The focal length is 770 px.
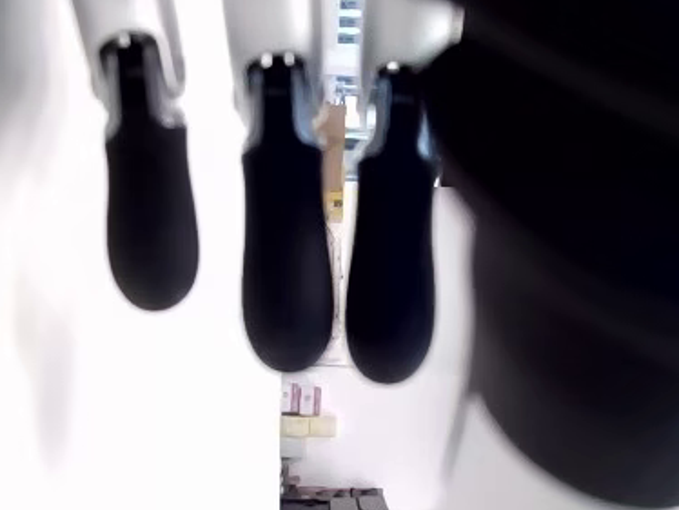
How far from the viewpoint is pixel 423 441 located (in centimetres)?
349.7

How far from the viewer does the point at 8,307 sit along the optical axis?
11.4 centimetres

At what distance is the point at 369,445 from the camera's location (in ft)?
11.374

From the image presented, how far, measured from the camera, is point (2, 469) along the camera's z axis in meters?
0.109

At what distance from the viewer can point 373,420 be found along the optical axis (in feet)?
11.410

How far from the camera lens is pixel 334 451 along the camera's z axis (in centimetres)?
345.1

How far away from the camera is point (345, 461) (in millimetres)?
3452
